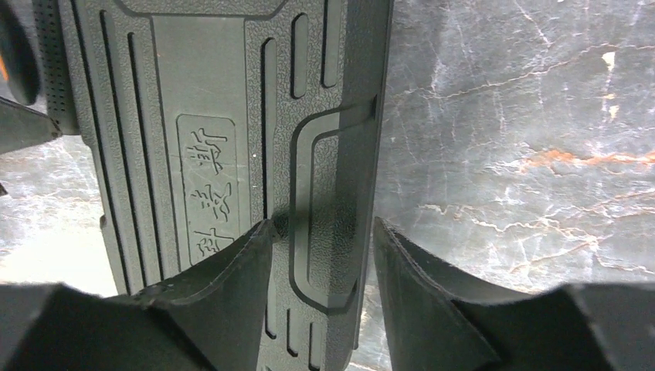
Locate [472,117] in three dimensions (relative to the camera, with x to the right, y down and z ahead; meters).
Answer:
(0.078, -0.037, 0.176)

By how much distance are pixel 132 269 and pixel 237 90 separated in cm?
11.7

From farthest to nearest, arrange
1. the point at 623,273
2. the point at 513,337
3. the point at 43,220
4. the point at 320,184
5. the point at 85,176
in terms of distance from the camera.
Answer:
the point at 43,220 → the point at 85,176 → the point at 623,273 → the point at 320,184 → the point at 513,337

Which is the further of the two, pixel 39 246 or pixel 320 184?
pixel 39 246

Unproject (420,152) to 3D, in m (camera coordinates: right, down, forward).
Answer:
(0.054, -0.019, 0.189)

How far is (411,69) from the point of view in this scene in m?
0.176

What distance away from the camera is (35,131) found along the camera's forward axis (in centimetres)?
18.6

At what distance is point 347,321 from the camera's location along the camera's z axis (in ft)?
0.552

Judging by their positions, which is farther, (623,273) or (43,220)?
(43,220)

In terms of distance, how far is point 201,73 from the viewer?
137mm

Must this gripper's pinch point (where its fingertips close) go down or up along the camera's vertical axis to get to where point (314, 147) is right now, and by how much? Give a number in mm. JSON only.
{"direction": "up", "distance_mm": 33}

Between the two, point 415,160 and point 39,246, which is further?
point 39,246

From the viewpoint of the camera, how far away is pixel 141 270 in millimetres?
178

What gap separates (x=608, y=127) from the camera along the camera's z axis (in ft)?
0.534

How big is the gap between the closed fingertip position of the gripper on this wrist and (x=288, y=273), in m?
0.029

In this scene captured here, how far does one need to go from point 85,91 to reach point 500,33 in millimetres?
198

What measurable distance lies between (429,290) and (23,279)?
40.2 cm

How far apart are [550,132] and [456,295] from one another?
0.478ft

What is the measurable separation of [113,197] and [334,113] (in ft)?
0.401

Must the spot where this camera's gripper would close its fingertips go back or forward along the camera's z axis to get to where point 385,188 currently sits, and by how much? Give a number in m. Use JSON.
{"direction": "forward", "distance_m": 0.051}

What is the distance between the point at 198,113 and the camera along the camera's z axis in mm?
143

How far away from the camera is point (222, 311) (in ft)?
0.230

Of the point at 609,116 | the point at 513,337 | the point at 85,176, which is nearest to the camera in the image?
the point at 513,337

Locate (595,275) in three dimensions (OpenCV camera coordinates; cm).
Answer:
(15.3, 5.0, 18.7)

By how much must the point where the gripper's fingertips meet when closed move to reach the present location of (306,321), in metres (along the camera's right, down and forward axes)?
(-0.008, 0.049, 0.013)

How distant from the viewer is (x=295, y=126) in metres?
0.133

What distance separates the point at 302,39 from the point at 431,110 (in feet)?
0.291
